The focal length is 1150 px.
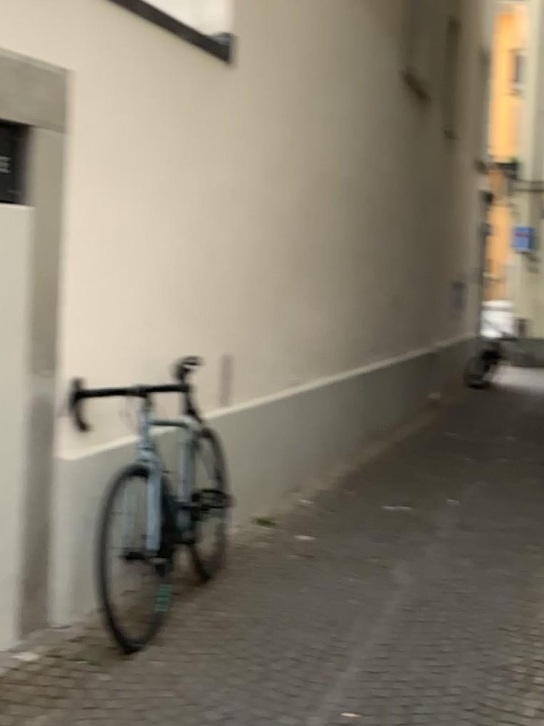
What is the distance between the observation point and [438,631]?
4.64 m

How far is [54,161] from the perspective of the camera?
4238mm

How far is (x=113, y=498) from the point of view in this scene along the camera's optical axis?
16.0 ft

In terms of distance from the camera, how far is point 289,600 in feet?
16.4

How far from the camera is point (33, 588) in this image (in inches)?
173

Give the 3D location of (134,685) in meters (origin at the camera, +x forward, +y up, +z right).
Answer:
(3.93, -1.08, -0.46)

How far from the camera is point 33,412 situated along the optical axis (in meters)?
4.30

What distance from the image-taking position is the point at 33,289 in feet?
13.9

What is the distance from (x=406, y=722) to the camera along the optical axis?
374 cm

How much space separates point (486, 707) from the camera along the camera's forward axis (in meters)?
3.87
